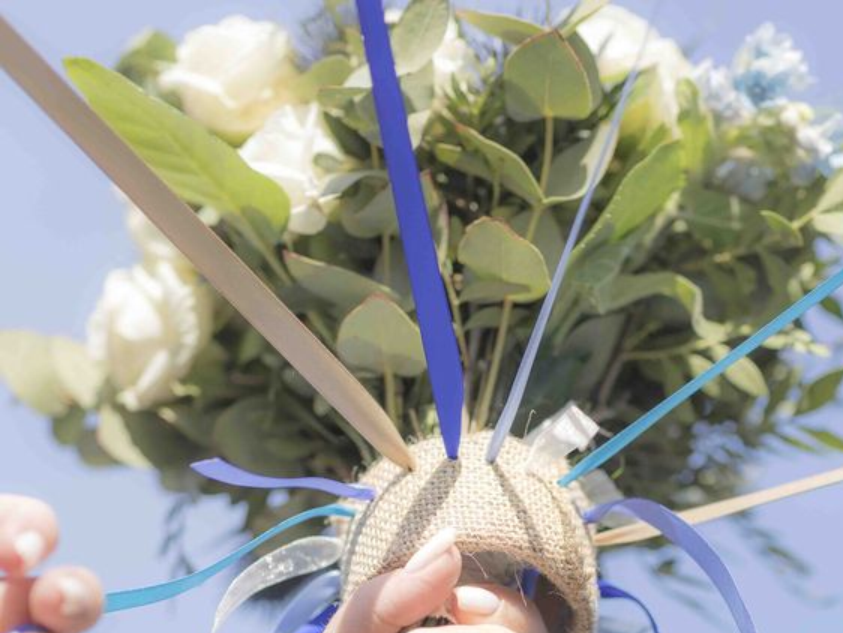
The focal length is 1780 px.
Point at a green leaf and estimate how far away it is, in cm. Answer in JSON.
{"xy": [182, 149], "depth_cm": 62.2}
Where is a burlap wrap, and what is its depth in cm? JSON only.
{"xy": [483, 525], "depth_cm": 55.0}
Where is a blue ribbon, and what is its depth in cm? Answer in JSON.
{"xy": [213, 569], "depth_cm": 57.8}
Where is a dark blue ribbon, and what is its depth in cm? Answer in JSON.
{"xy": [701, 558], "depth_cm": 54.8}
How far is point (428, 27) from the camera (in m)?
0.65
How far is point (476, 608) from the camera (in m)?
0.55
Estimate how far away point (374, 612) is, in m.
0.54
